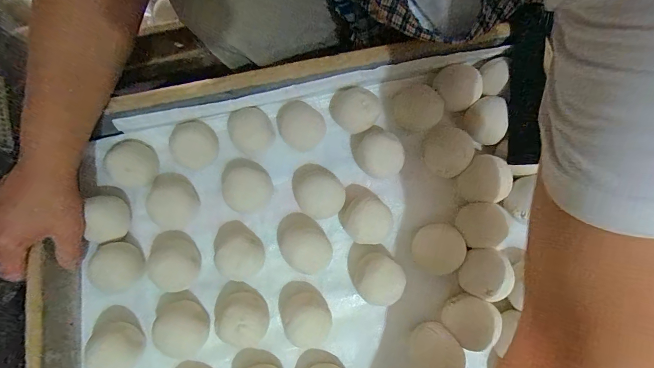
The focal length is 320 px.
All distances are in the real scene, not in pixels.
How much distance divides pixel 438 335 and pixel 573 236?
0.195m

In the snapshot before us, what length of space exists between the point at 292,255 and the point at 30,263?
267 mm

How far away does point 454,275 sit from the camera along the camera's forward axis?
353 mm

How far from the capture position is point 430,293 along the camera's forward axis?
0.359 m

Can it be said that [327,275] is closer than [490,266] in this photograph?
No

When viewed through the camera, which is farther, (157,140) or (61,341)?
(157,140)

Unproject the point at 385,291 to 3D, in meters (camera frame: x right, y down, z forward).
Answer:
(0.061, 0.113, 0.340)

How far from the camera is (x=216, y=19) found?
14.12 inches

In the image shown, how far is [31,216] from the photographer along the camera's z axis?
0.323m

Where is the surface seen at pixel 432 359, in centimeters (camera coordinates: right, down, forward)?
(11.0, 18.4, 34.0)

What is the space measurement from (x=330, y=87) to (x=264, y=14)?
11.2 centimetres

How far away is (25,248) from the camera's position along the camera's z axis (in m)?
0.324

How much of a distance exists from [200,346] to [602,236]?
373 mm

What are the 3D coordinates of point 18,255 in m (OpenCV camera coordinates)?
(-0.304, 0.071, 0.319)

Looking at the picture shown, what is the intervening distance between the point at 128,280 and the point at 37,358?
0.099m

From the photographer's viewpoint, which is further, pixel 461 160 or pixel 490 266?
pixel 461 160

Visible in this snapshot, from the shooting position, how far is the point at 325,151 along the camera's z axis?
16.11 inches

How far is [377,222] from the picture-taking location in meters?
0.357

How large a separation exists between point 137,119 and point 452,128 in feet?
1.233

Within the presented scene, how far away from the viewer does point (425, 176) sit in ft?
1.286

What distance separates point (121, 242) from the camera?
0.380 m
